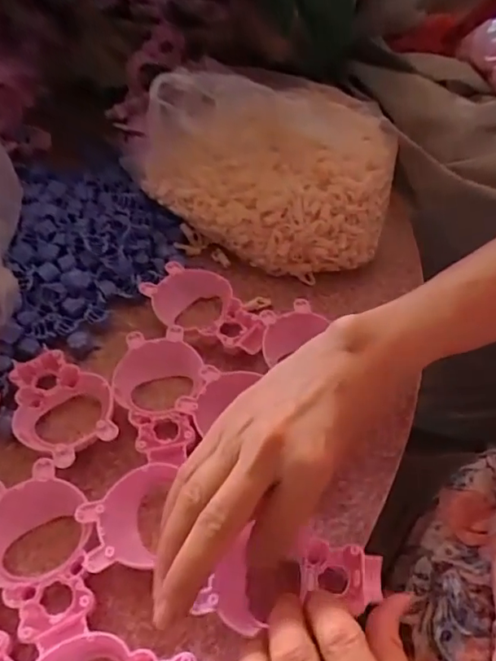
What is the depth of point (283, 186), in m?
0.412
